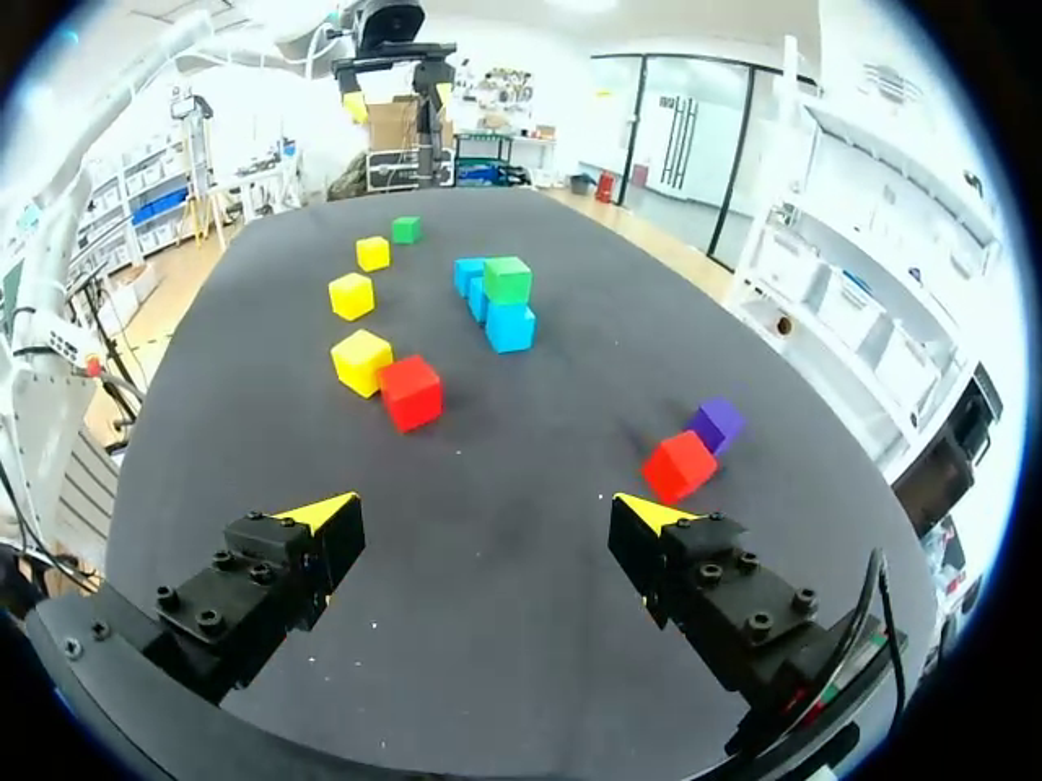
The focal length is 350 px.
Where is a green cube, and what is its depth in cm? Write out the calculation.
Pixel: (508, 277)
Edges: (484, 280), (531, 280)
Size in the image = 531 − 484 = 47 px
True size ≈ 3.5 cm
Depth = focal length × true size / size in the image = 350 × 3.5 / 47 = 26.1 cm
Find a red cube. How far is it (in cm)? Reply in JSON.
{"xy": [411, 386], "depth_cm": 19.1}
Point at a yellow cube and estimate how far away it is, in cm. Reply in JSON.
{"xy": [363, 353], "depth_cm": 20.8}
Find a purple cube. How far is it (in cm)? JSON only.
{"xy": [718, 423], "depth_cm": 19.0}
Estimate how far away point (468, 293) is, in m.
0.323
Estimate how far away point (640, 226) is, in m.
2.998
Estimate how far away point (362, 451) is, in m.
0.189
